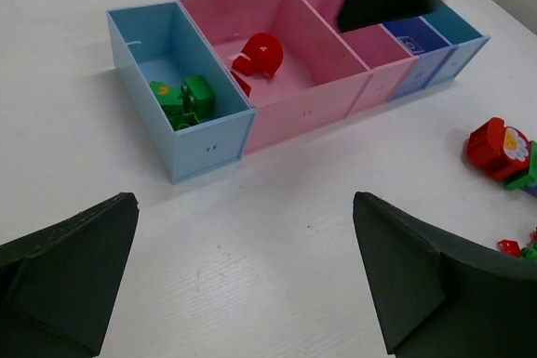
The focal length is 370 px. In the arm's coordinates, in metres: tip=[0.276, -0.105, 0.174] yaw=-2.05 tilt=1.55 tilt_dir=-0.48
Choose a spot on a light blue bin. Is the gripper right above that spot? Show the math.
Light blue bin: at (157, 46)
Where the gripper would land: (206, 312)
Error right in the picture ≈ -0.080 m
Error up in the picture ≈ 0.272 m
Picture right, in the arm's axes = (cos(yaw), sin(yaw)) = (cos(-2.05), sin(-2.05)) = (-0.461, -0.887)
Picture up, in the arm's axes = (-sin(yaw), cos(yaw)) = (0.887, -0.461)
Move = error right * picture right + error up * picture up = -0.080 * (-0.461, -0.887) + 0.272 * (0.887, -0.461) = (0.278, -0.054) m
Goal = tip + move = (0.276, -0.105) + (0.278, -0.054) = (0.554, -0.159) m
Length of the move = sqrt(0.278^2 + (-0.054)^2) = 0.283 m
Lined up (within 0.02 m)? 0.283 >= 0.02, so no
